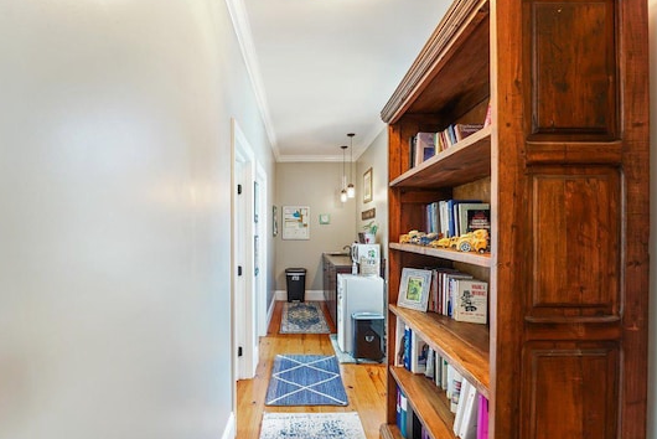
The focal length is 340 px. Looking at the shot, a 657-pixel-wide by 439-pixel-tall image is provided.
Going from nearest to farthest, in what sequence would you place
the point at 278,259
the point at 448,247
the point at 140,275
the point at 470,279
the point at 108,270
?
the point at 108,270
the point at 140,275
the point at 448,247
the point at 470,279
the point at 278,259

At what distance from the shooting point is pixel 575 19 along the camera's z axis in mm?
1007

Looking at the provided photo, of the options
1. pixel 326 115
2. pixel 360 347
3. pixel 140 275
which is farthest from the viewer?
pixel 326 115

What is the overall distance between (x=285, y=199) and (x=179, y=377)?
16.7 ft

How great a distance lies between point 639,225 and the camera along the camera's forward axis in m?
0.98

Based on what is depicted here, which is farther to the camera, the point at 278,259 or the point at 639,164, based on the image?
the point at 278,259

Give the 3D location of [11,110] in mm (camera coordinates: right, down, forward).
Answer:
(-492, -168, 502)

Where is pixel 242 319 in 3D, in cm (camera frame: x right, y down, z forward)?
(-77, 88, 296)

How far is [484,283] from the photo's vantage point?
1.69m

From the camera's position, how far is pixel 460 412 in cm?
140

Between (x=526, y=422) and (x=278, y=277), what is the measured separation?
533cm

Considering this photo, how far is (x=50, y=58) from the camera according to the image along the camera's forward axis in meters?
0.59

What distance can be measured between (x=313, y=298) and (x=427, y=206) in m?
4.40

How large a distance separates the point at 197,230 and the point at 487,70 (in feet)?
4.70

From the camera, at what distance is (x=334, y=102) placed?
369 cm

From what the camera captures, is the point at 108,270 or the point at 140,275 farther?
the point at 140,275

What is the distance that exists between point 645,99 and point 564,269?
1.64 ft

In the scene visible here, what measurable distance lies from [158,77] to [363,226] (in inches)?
190

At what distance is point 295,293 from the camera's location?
578 cm

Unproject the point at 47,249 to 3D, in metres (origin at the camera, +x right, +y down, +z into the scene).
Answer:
(-0.50, 0.05, 0.58)

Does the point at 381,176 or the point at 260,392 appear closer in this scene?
the point at 260,392

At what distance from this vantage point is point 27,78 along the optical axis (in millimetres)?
537

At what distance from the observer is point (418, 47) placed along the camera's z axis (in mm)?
2636
